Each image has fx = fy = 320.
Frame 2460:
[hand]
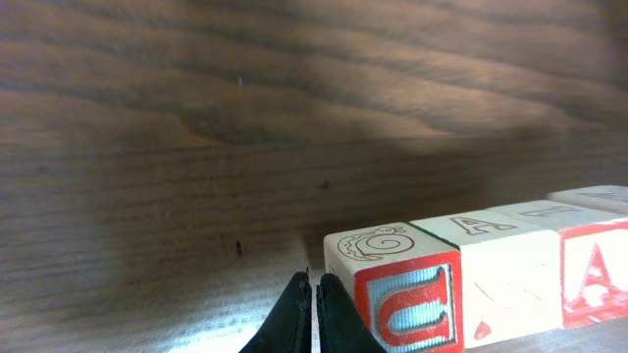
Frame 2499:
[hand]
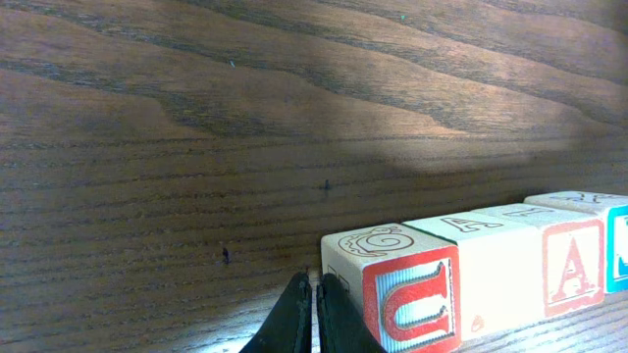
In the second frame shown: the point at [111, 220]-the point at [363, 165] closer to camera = point at [111, 220]
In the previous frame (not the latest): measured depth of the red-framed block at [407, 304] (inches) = 3.1
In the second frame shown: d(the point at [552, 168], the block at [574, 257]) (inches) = 2.3
